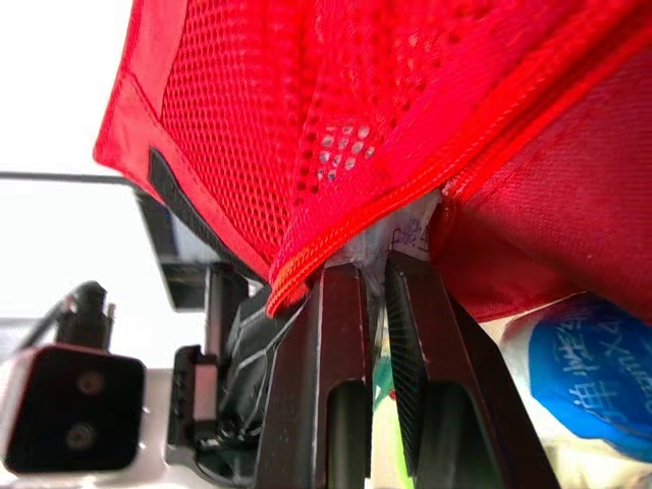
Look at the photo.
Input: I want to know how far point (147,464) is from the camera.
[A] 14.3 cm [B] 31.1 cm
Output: A
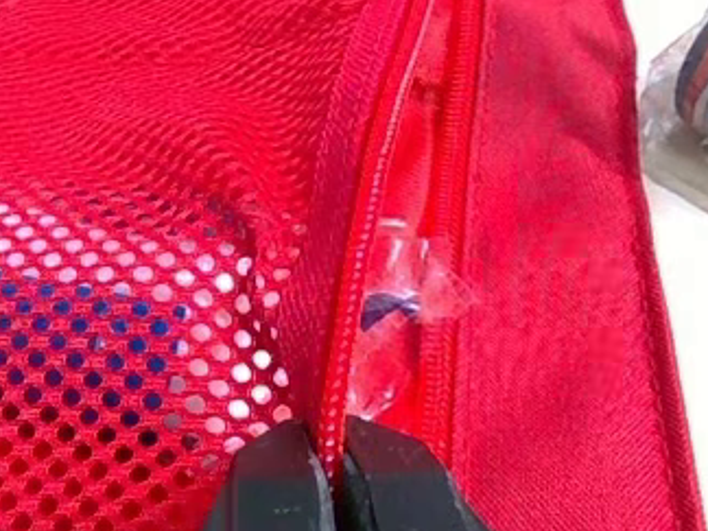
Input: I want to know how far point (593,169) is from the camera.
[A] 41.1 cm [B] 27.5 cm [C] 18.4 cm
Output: C
